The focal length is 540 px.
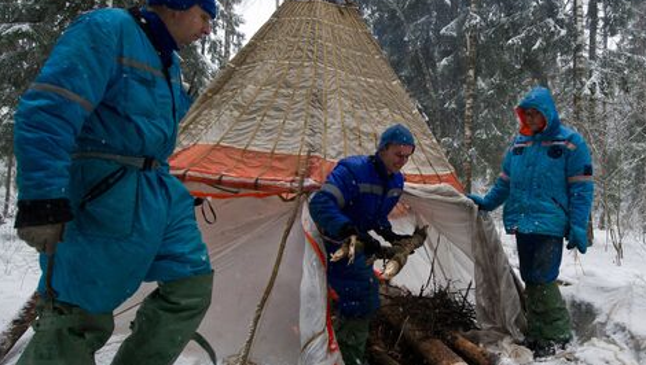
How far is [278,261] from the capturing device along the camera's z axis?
2.72 metres

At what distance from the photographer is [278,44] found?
14.8 feet

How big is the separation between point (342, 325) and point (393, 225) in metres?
2.00

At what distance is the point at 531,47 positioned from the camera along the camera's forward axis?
12.3 meters

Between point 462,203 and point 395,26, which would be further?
point 395,26

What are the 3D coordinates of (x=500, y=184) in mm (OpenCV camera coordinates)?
(1173, 16, 3525)

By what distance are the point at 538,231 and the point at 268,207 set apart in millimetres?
1774

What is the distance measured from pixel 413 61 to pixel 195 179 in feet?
38.6

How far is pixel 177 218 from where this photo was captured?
197 cm

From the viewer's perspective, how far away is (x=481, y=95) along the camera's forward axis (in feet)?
41.3

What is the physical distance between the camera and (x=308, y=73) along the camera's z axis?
167 inches

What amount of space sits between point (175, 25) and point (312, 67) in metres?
2.35

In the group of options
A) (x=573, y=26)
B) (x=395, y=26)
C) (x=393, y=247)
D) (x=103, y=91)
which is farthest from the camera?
(x=395, y=26)

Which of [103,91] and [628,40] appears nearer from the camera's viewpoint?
[103,91]

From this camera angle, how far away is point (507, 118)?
42.0 feet

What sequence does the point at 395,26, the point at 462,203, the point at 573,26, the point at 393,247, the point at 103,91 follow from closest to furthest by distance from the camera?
the point at 103,91 → the point at 393,247 → the point at 462,203 → the point at 573,26 → the point at 395,26

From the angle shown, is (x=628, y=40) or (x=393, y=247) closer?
(x=393, y=247)

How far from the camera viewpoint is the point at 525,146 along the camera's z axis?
3396 mm

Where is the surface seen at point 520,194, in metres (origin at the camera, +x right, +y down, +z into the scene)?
(1.22, 0.07, 3.31)

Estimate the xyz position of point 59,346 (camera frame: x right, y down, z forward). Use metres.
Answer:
(-0.81, 0.51, 1.64)

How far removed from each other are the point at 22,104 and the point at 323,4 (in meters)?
3.71

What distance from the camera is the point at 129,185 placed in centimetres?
177

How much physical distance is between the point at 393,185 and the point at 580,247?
1.16 m
